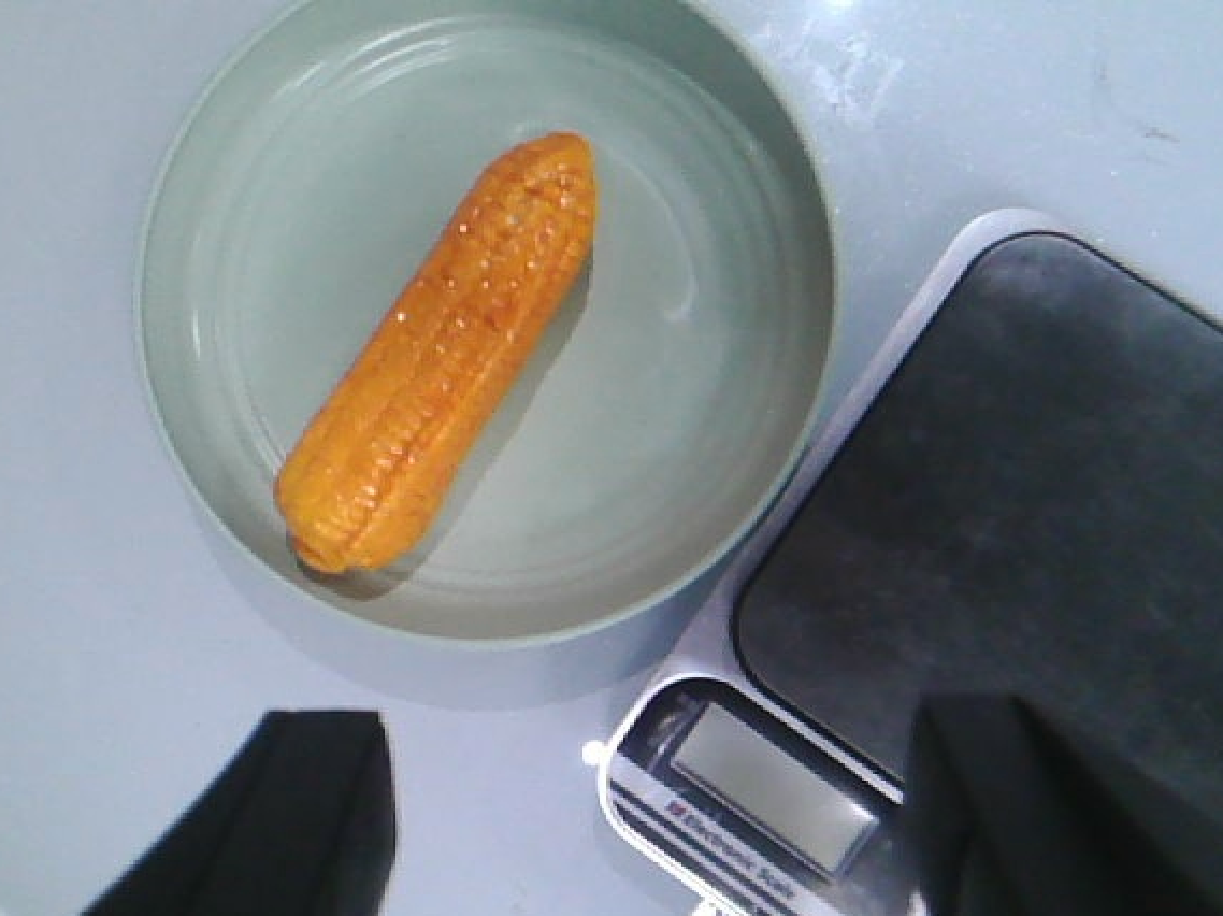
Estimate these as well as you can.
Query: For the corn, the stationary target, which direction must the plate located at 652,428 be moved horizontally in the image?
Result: Left
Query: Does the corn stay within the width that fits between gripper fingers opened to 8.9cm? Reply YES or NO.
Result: YES
